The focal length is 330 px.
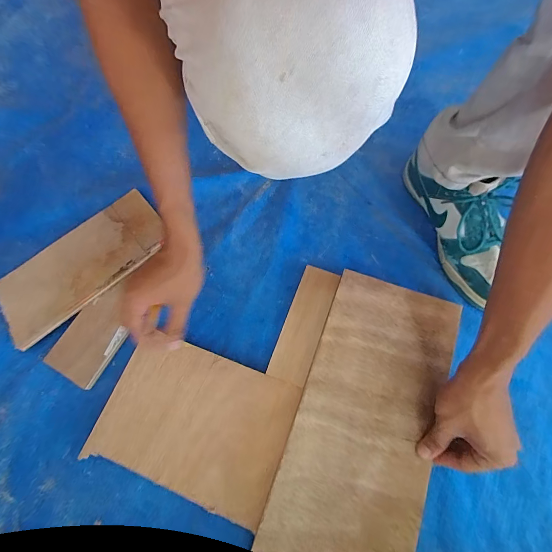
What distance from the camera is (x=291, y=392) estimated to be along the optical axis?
0.426 m

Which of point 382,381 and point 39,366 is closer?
point 382,381

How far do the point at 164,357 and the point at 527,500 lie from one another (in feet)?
1.585

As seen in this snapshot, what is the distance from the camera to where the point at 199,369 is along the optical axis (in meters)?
0.438

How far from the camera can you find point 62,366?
1.471 ft

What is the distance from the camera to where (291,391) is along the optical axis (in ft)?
1.399

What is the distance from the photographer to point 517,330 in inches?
11.05

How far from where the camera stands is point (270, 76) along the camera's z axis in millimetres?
157

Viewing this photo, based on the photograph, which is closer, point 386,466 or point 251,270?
point 386,466

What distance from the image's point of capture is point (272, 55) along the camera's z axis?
0.151 metres

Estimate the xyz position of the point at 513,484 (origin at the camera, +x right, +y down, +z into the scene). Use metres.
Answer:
(0.287, 0.252, 0.396)

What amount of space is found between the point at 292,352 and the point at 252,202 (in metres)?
0.261

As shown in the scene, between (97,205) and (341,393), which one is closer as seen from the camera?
(341,393)

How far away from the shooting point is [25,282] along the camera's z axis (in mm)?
492

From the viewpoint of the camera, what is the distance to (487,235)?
1.456 feet

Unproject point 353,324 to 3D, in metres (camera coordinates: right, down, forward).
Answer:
(0.103, 0.064, 0.436)

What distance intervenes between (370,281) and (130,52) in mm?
378

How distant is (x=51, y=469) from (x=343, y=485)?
0.370 metres

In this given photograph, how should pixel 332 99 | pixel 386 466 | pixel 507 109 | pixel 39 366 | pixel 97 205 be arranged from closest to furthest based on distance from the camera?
1. pixel 332 99
2. pixel 507 109
3. pixel 386 466
4. pixel 39 366
5. pixel 97 205

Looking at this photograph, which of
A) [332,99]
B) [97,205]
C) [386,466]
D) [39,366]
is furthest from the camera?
[97,205]

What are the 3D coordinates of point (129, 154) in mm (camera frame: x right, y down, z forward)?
(-265, -220, 593)

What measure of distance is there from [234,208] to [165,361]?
0.870 ft

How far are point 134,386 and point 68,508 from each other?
0.163 meters
